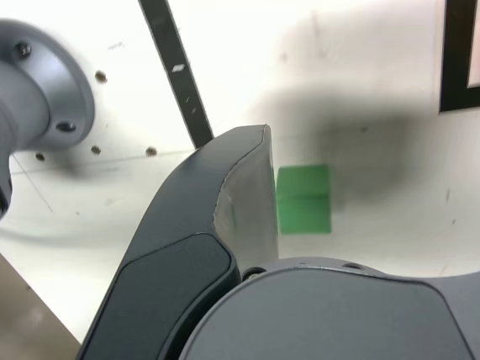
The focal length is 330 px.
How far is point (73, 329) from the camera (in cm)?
45.5
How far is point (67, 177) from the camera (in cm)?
30.4
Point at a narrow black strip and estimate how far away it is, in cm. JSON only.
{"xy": [176, 56], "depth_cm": 23.2}
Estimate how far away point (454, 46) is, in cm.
20.9
